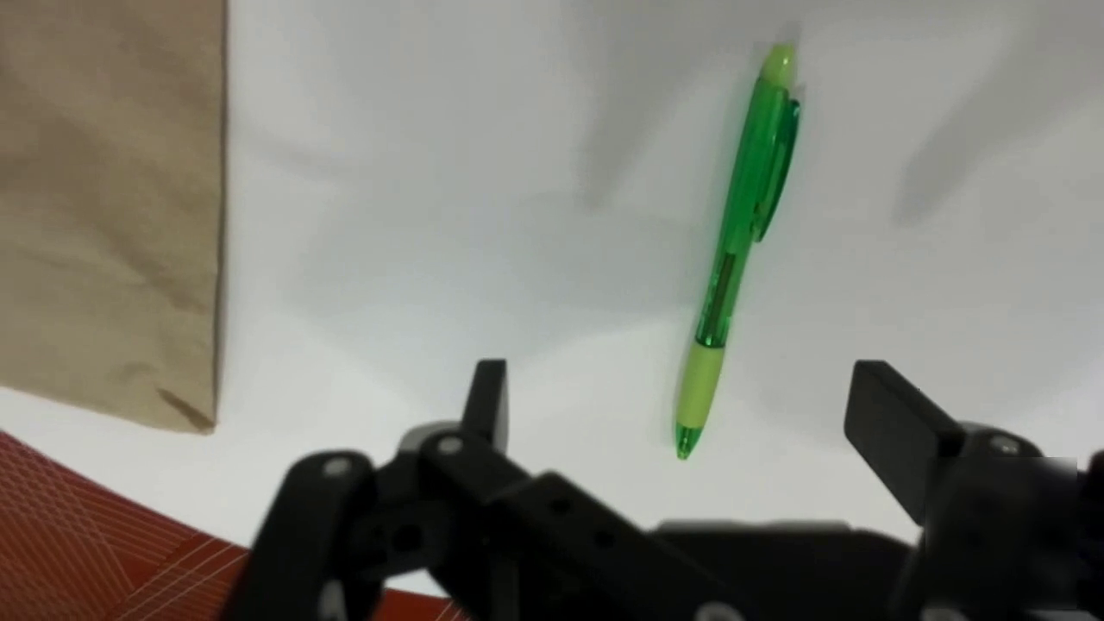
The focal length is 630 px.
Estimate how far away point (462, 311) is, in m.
0.23
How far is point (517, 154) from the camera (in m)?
0.20
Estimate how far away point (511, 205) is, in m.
0.21
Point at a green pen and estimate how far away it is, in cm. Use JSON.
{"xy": [741, 208], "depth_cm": 19.6}
